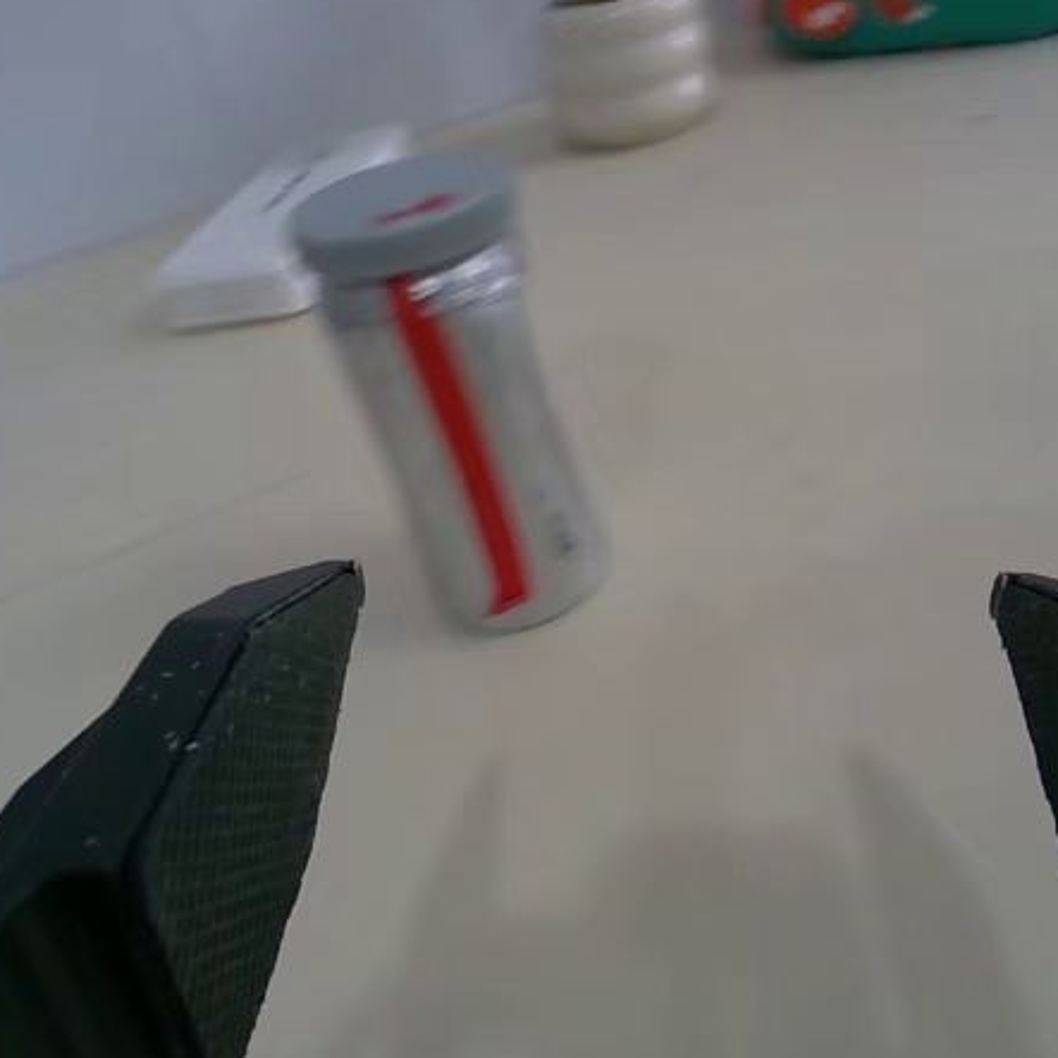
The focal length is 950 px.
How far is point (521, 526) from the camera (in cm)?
23.2
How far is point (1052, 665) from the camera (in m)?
0.090
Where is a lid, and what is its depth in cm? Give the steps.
Location: (421, 213)
Endpoints: (297, 243), (513, 189)
Apparent span = sqrt((513 - 297)^2 + (243 - 189)^2) = 223 px
Real span ≈ 4.7 cm
Depth = focal length * real span / apparent span = 950 * 4.7 / 223 = 20.0 cm
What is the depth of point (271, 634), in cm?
7.7
